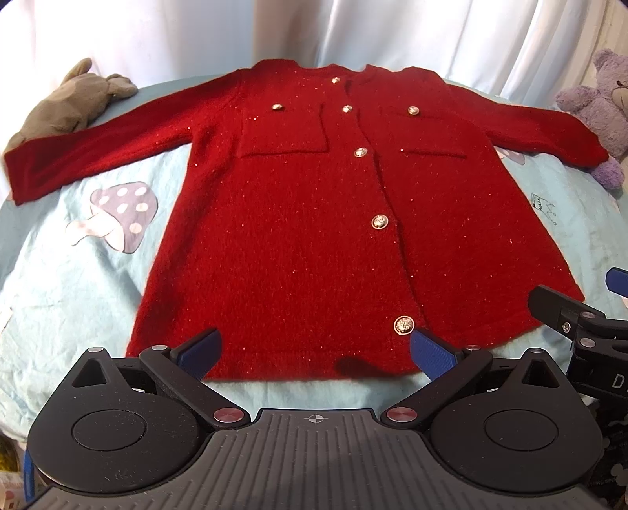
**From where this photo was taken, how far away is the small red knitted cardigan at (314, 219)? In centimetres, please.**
30.3 centimetres

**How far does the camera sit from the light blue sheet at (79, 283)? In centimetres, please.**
25.4 centimetres

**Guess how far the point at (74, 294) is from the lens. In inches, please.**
9.7 inches

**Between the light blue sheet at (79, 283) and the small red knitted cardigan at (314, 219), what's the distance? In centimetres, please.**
28.1 centimetres

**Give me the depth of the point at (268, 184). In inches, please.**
12.8 inches

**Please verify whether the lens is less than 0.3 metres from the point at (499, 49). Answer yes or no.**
no

